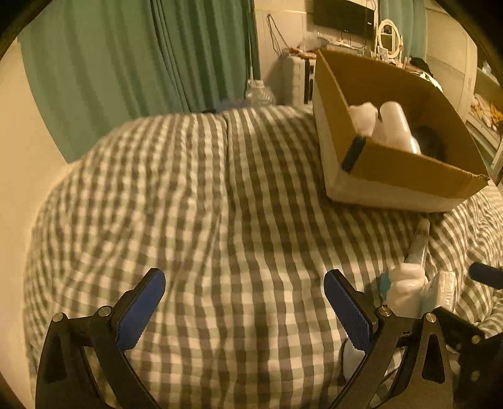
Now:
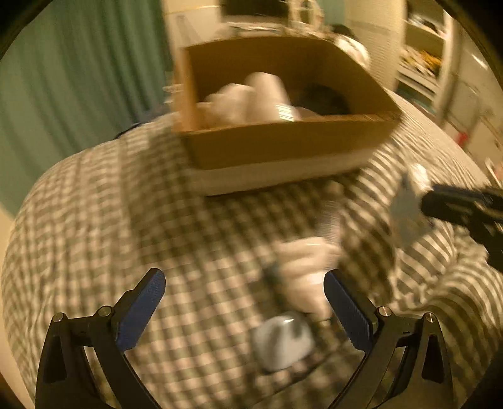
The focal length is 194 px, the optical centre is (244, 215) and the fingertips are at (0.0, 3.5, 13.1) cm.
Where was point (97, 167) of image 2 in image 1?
[199, 134]
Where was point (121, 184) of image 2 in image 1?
[225, 161]
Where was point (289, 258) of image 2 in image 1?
[402, 278]
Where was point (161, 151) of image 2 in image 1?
[279, 140]
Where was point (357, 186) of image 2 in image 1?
[440, 228]
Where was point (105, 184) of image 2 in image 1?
[210, 154]
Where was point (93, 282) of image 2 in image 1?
[179, 255]
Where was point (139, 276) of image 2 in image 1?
[238, 263]
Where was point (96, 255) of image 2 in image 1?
[190, 226]
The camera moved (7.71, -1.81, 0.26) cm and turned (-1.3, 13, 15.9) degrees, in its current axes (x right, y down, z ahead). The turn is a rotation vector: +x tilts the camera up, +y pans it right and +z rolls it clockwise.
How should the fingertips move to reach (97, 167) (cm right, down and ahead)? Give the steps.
Match in image 1: (199, 134)
Lens distortion: too large to triangulate
Depth ≈ 22.9 cm
Right of the camera ≈ -22.6 cm
Down from the camera ≈ -7.3 cm
From the fingertips = (right, down, depth) − fingertips = (-22.6, -7.3, 22.9) − (0.0, 3.5, 13.1) = (-22.6, -10.8, 9.8) cm
Between the fingers? no
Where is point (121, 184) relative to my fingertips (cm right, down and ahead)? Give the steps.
Match in image 1: (225, 161)
Lens distortion: too large to triangulate
Depth ≈ 23.5 cm
Right of the camera ≈ -17.6 cm
Down from the camera ≈ -4.4 cm
From the fingertips = (right, down, depth) − fingertips = (-17.6, -4.4, 23.5) − (0.0, 3.5, 13.1) = (-17.6, -7.9, 10.4) cm
Between the fingers? no
